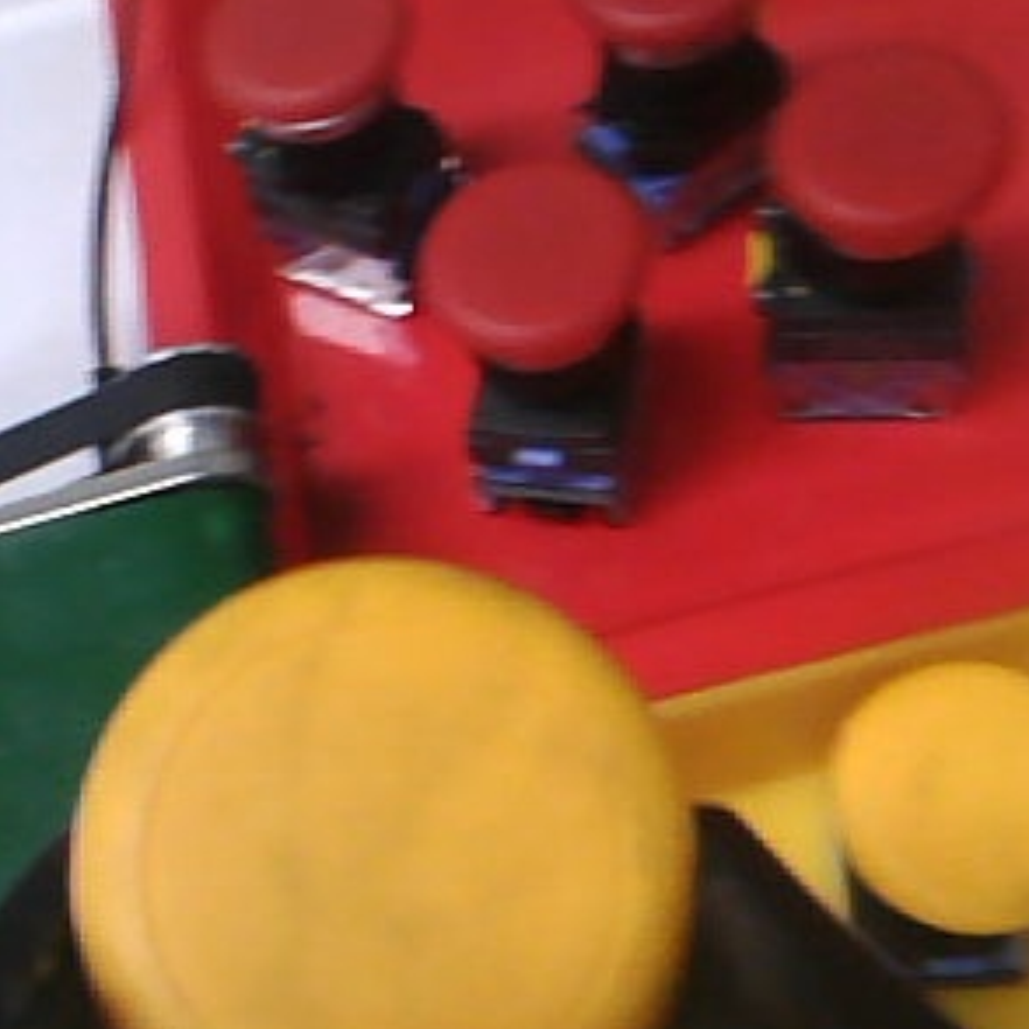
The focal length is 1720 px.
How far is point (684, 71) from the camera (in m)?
0.32
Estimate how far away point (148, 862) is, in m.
0.10
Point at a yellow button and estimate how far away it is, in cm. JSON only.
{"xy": [390, 838], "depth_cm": 9.9}
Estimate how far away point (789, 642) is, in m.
0.30
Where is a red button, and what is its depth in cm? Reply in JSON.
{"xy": [537, 257], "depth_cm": 28.5}
